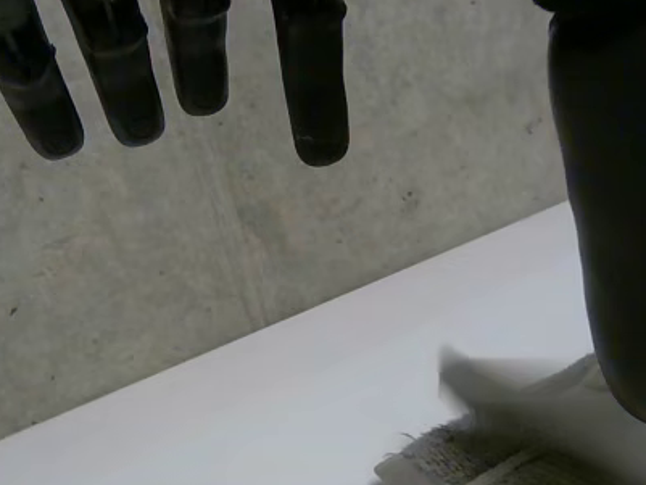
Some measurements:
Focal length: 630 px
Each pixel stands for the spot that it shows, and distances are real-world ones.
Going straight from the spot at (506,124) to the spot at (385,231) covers 8.5 inches.
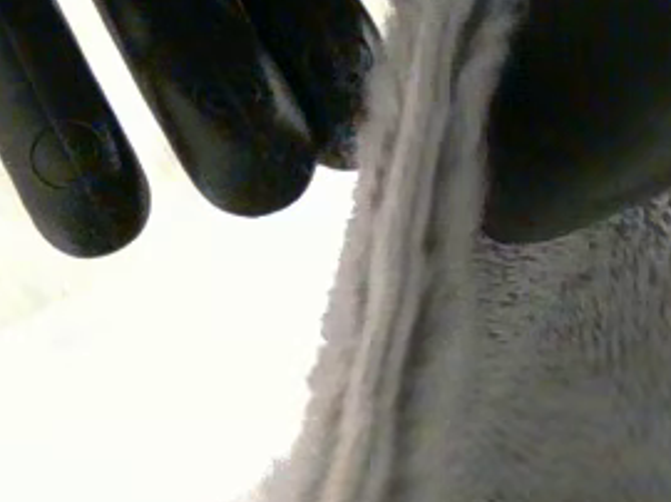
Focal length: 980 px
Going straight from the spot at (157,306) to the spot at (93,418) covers 5.7 inches.
